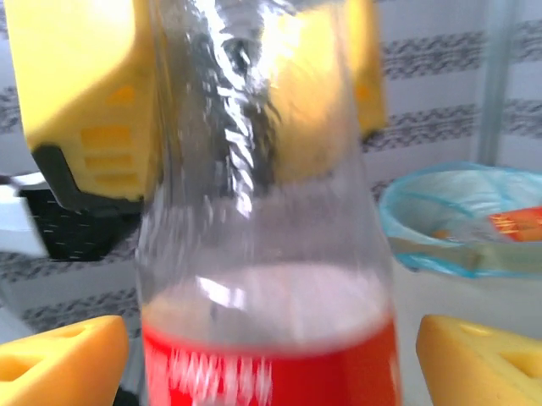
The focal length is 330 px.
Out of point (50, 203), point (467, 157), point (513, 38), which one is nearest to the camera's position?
point (50, 203)

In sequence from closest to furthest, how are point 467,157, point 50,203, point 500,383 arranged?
1. point 500,383
2. point 50,203
3. point 467,157

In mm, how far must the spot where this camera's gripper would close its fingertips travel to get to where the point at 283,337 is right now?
42

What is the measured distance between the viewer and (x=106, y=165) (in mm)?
82

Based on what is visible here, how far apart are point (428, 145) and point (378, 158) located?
0.371 feet

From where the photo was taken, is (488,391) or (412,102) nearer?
(488,391)

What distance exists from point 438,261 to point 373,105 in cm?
29.6

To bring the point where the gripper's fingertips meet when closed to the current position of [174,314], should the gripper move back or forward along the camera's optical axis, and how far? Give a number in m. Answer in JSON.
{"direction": "back", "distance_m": 0.033}

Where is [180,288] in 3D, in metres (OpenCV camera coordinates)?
(-0.017, 0.015, 0.062)

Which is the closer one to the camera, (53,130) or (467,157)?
(53,130)

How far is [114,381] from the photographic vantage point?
0.088m

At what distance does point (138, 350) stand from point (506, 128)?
0.868 metres

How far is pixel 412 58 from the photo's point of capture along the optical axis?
0.628 meters

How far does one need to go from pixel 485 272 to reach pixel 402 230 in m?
0.093

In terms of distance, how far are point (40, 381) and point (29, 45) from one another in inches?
2.49

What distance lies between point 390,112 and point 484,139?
226 millimetres

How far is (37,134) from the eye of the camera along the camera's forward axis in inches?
2.60

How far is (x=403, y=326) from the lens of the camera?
1.419ft

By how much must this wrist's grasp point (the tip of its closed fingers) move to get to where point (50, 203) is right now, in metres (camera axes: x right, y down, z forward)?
(-0.148, -0.037, 0.127)

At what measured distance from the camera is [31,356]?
70mm

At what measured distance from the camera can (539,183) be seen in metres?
0.459

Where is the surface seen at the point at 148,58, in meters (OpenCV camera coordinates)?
(-0.021, -0.026, 0.058)

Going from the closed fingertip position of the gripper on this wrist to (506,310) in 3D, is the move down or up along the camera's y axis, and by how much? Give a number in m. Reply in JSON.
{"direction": "down", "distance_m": 0.066}

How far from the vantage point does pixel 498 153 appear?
0.701 meters

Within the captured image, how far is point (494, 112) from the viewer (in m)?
0.676

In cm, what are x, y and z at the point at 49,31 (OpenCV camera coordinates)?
(-4.1, -3.2, 6.0)

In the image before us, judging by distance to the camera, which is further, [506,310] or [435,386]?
[506,310]
